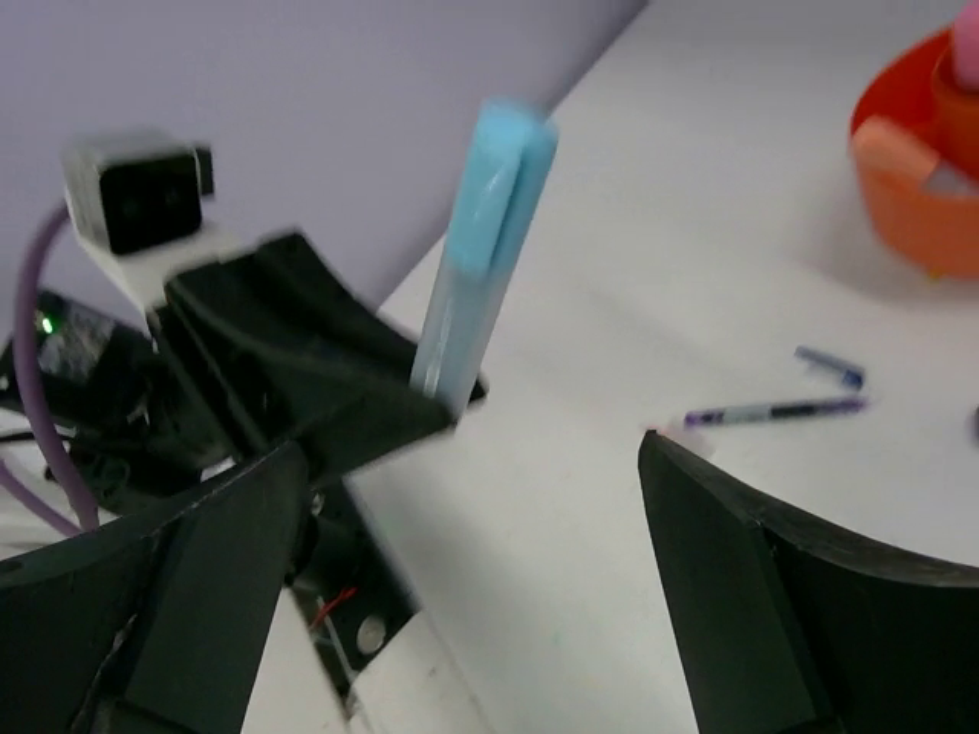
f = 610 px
Hey, how wide's the light-blue marker near <514, 141>? Answer in a sentence.
Answer: Measured across, the light-blue marker near <514, 141> comes to 2.1 cm.
Can you tell how far the orange-capped highlighter near <884, 146> is from the camera? Answer in a sentence.
Answer: The distance from the camera to the orange-capped highlighter near <884, 146> is 33.6 cm.
Give the 3D distance separating the light-blue marker near <514, 141> and the orange-capped highlighter near <884, 146>. Answer in a sentence.
Answer: In the real scene, the light-blue marker near <514, 141> and the orange-capped highlighter near <884, 146> are separated by 29.2 cm, point to point.
